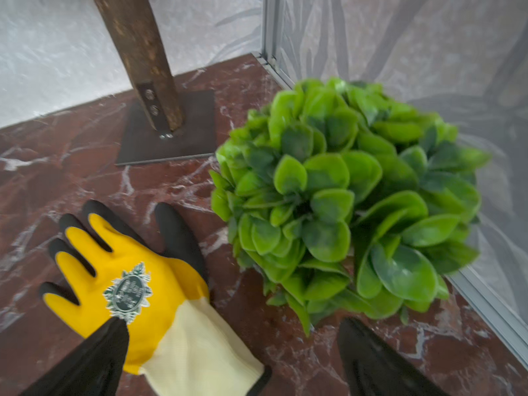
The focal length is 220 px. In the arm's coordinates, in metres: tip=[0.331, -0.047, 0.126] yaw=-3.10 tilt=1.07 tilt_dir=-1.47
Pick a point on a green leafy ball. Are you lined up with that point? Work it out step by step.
Green leafy ball: at (351, 206)
Where the gripper would land if it went straight down: (244, 341)
Offset right in the image ≈ 0.053 m
Offset up in the image ≈ 0.040 m
Image right, in the arm's axes = (cos(yaw), sin(yaw)) = (cos(-3.10), sin(-3.10)) = (-0.999, -0.042)
Image up, in the arm's axes = (-sin(yaw), cos(yaw)) = (0.042, -0.999)
Move = offset right × image right + offset up × image up = 0.053 × (-0.999, -0.042) + 0.040 × (0.042, -0.999) = (-0.051, -0.042) m
New position = tip + move = (0.331, -0.047) + (-0.051, -0.042) = (0.280, -0.089) m
Distance to move = √((-0.051)² + (-0.042)²) = 0.066 m
Lined up (within 0.02 m)? 0.066 ≥ 0.02, so no
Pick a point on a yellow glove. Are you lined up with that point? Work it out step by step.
Yellow glove: at (170, 290)
Where the gripper would land if it went straight down: (244, 341)
Offset right in the image ≈ -0.062 m
Offset up in the image ≈ 0.035 m
Image right, in the arm's axes = (cos(yaw), sin(yaw)) = (cos(-3.10), sin(-3.10)) = (-0.999, -0.042)
Image up, in the arm's axes = (-sin(yaw), cos(yaw)) = (0.042, -0.999)
Move = offset right × image right + offset up × image up = -0.062 × (-0.999, -0.042) + 0.035 × (0.042, -0.999) = (0.063, -0.032) m
New position = tip + move = (0.331, -0.047) + (0.063, -0.032) = (0.394, -0.079) m
Distance to move = √(0.063² + (-0.032)²) = 0.071 m
Lined up (within 0.02 m)? 0.071 ≥ 0.02, so no
